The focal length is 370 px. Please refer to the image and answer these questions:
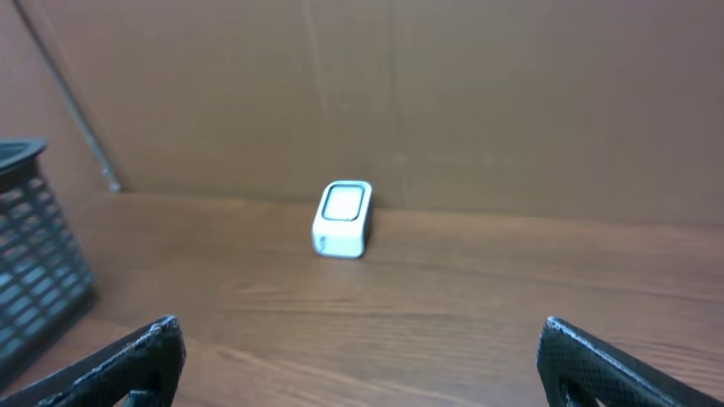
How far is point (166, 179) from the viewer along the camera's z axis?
96.2cm

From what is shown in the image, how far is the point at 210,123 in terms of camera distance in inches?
32.11

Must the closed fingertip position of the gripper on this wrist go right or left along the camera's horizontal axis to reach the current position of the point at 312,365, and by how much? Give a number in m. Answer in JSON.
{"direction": "left", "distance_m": 0.060}

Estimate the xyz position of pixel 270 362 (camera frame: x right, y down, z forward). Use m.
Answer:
(-0.118, 0.217, 0.493)

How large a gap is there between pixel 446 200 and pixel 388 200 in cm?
11.9

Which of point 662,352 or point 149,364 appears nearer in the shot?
point 149,364

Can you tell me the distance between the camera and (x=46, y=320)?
1.801 feet

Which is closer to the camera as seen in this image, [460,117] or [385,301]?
[385,301]

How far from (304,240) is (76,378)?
65.6cm

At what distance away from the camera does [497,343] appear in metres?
0.470

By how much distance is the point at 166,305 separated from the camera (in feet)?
2.009

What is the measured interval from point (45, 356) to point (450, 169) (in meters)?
0.725

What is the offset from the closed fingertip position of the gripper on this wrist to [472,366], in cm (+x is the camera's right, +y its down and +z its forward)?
(14.0, 16.8, 35.3)

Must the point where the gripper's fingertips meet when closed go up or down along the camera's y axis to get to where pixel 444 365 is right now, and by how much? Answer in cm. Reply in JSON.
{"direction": "down", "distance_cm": 16.9}

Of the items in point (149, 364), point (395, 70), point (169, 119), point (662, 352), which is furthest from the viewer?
point (169, 119)

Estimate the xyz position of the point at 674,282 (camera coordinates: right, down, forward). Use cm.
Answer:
(44.7, 11.4, 51.3)

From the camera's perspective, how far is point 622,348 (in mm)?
440

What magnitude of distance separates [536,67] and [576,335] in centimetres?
57.2

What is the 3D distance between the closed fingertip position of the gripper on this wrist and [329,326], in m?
0.462

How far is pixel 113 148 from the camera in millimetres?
972

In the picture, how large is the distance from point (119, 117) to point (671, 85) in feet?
3.622

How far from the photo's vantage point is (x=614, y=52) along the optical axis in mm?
511

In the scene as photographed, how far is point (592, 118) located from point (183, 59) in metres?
0.763

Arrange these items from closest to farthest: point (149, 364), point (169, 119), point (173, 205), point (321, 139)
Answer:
point (149, 364), point (321, 139), point (169, 119), point (173, 205)

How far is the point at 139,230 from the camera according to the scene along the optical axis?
2.731 feet

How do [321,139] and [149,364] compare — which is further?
[321,139]

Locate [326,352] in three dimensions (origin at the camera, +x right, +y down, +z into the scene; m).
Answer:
(-0.044, 0.203, 0.495)
